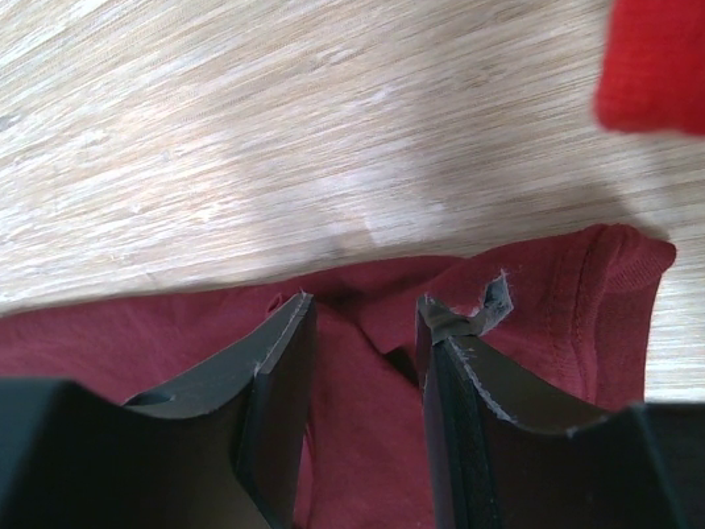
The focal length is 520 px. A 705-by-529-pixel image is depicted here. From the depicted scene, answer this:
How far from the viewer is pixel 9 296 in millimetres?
316

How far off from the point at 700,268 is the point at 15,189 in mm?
302

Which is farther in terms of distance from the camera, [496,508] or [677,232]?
[677,232]

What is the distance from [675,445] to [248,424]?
5.6 cm

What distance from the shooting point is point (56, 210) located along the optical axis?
26.0 centimetres

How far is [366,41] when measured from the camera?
0.516 ft

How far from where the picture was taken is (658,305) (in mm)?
156

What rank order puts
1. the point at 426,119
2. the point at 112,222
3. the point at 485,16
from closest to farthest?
the point at 485,16 → the point at 426,119 → the point at 112,222

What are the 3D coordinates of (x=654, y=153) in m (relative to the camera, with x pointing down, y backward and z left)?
(-0.031, -0.138, -0.084)

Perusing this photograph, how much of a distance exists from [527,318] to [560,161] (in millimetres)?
48

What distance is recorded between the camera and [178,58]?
18.9cm

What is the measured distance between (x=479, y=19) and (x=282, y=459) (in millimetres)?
124

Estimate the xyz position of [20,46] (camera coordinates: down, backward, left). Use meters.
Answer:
(-0.093, -0.220, 0.141)

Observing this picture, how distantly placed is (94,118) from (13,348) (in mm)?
177

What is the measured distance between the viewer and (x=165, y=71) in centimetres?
19.5

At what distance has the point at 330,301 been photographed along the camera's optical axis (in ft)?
0.649

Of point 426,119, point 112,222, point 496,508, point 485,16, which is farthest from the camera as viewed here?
point 112,222

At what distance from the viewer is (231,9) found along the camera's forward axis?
17.1cm

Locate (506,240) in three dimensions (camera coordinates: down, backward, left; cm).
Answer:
(-0.8, -16.8, -5.1)

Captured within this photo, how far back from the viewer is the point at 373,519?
0.783ft

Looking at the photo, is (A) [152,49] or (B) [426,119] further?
(A) [152,49]

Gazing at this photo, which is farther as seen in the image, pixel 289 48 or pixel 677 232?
pixel 289 48

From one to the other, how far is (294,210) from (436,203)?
5.7 cm
